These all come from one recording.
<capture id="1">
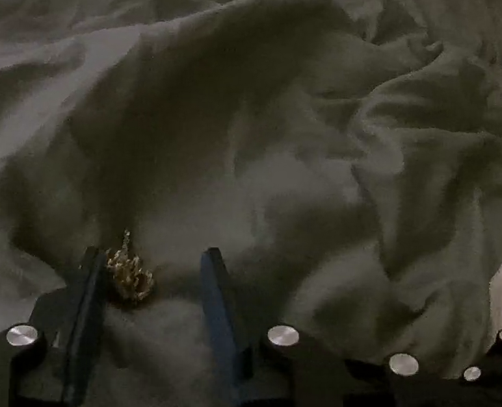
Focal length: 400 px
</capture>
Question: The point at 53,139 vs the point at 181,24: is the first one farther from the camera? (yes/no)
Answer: no

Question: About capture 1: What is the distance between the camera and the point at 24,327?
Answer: Depth: 2.9 in.

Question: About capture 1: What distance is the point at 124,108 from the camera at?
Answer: Estimated at 5.4 in.

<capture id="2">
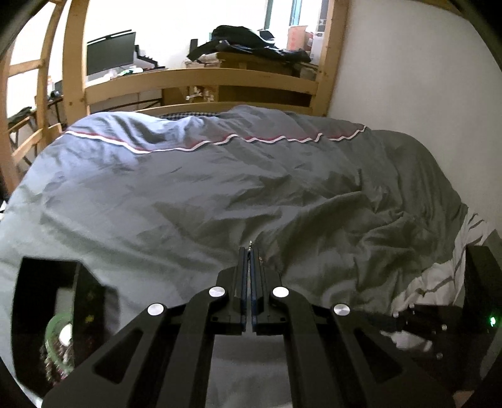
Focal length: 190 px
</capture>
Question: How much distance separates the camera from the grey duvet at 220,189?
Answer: Close to 12.1 in.

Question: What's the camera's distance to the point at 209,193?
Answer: Depth: 11.5 in.

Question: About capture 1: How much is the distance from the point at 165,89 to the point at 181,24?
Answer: Looks like 1.3 in.

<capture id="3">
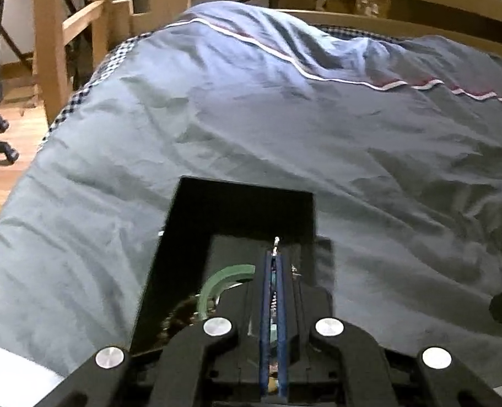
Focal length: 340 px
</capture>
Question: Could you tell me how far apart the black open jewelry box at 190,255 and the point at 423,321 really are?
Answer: Around 8.5 in.

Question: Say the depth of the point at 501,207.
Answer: About 12.6 in.

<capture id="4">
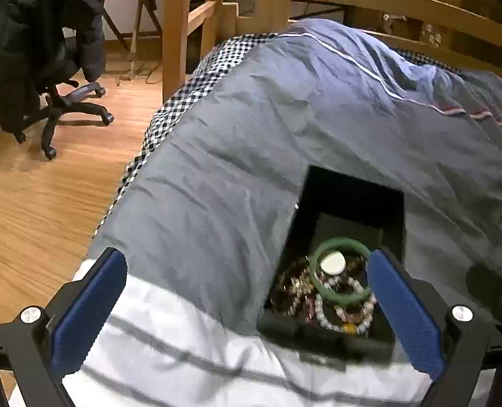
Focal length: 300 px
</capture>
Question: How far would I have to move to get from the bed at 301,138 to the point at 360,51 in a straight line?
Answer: Best guess: 11.4 in.

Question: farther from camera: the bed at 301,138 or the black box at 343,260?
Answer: Looks like the bed.

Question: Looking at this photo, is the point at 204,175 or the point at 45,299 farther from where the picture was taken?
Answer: I'd go with the point at 45,299.

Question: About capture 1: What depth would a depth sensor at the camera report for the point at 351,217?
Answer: 6.8 in from the camera.

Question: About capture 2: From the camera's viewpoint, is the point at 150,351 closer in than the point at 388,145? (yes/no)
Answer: yes

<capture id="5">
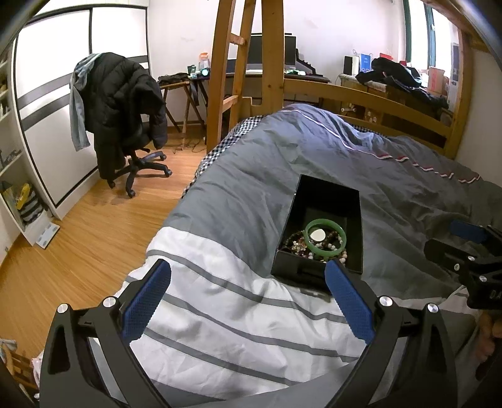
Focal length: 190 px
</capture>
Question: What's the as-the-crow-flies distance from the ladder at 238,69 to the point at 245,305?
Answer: The distance is about 33.5 in.

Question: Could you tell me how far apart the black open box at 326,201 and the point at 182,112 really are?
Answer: I'd say 89.4 in.

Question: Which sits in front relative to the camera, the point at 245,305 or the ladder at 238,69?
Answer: The point at 245,305, I think.

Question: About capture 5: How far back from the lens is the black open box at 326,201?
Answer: Approximately 14.0 in.

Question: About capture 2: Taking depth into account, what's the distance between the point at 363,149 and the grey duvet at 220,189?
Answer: Roughly 18.6 in.

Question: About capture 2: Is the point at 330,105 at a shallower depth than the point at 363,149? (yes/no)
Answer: no

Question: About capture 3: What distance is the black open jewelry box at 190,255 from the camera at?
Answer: Maybe 11.9 in.

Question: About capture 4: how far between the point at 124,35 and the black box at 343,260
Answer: About 94.1 in, straight-line.

